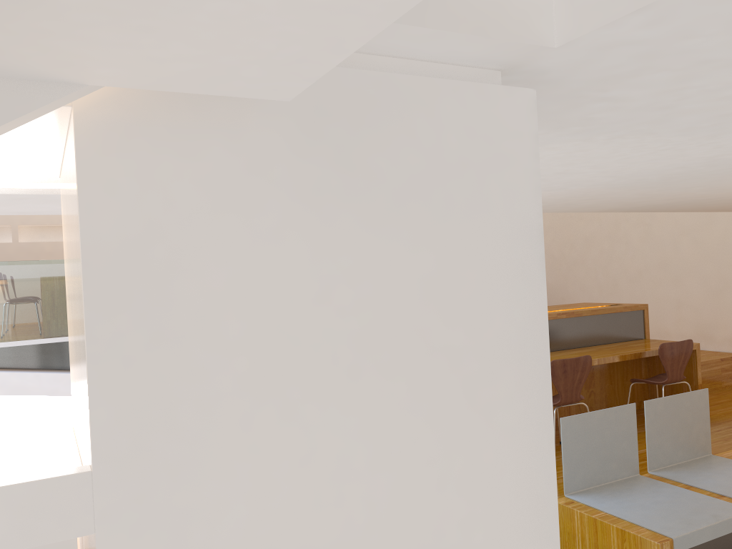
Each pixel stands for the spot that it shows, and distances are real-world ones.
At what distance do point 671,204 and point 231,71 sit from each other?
265 centimetres

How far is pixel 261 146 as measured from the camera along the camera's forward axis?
0.56 m

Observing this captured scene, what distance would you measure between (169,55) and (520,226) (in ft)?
1.37

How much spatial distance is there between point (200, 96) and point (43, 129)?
0.47ft

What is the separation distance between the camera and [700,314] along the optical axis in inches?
269

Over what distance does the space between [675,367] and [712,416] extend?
817mm

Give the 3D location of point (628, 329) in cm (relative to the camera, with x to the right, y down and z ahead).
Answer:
(234, 49, 564)

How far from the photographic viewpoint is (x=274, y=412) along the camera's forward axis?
0.55 metres

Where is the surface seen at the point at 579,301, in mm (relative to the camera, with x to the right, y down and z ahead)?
(2809, 353, 8345)

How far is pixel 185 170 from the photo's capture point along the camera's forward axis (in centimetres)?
52

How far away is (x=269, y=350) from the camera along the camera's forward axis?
55cm

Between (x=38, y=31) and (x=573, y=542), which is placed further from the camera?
(x=573, y=542)

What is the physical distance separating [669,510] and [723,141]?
1.77m

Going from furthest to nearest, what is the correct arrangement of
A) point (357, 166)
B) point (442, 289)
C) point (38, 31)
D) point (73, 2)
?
1. point (442, 289)
2. point (357, 166)
3. point (38, 31)
4. point (73, 2)

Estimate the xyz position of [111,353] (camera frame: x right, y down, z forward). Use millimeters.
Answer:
(-199, 62, 495)

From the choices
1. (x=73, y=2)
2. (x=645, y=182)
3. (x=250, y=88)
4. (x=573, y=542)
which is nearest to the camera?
(x=73, y=2)

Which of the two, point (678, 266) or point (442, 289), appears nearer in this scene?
point (442, 289)

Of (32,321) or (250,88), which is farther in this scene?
(32,321)

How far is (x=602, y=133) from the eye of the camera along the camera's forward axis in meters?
1.11

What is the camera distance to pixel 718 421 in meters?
5.05

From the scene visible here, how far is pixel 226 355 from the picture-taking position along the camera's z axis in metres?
0.54

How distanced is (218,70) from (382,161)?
0.21m

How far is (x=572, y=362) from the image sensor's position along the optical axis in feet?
13.9
